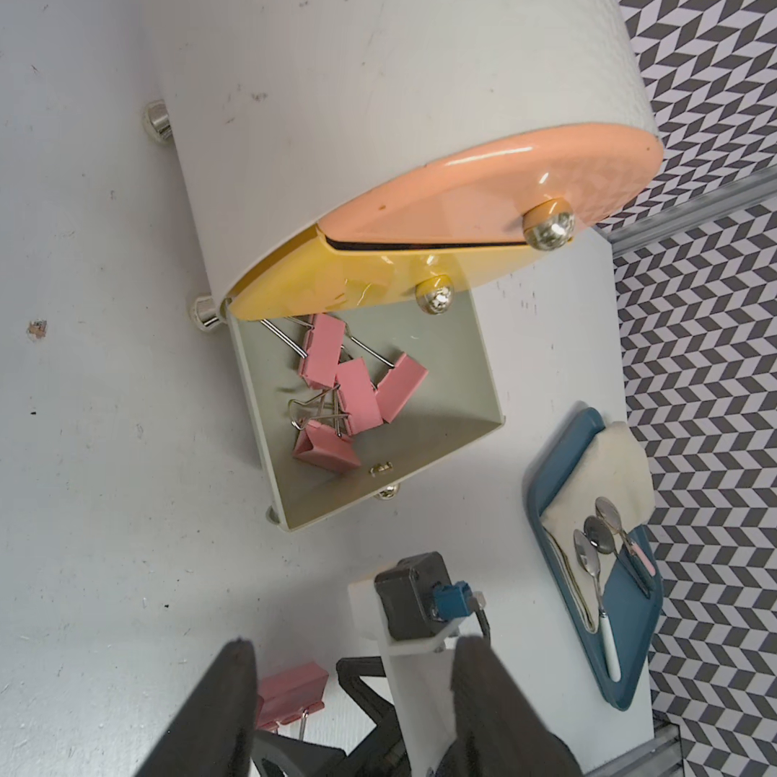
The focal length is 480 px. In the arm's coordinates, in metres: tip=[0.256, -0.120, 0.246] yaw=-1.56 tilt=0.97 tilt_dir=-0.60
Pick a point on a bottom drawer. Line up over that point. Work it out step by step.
Bottom drawer: pixel (451, 411)
Spot straight below the gripper: (60, 567)
Error right in the image ~ 0.258 m
Error up in the image ~ 0.103 m
Image right, in the arm's axes = (cos(yaw), sin(yaw)) = (cos(-1.56), sin(-1.56)) = (0.011, -1.000)
Image up, in the arm's axes = (-sin(yaw), cos(yaw)) = (1.000, 0.011)
Move = error right * image right + error up * image up = 0.258 * (0.011, -1.000) + 0.103 * (1.000, 0.011) = (0.106, -0.257) m
New position = tip + move = (0.256, -0.120) + (0.106, -0.257) = (0.362, -0.377) m
Length of the move = sqrt(0.106**2 + (-0.257)**2) = 0.278 m
Lined up before moving (within 0.02 m)? 0.278 >= 0.02, so no
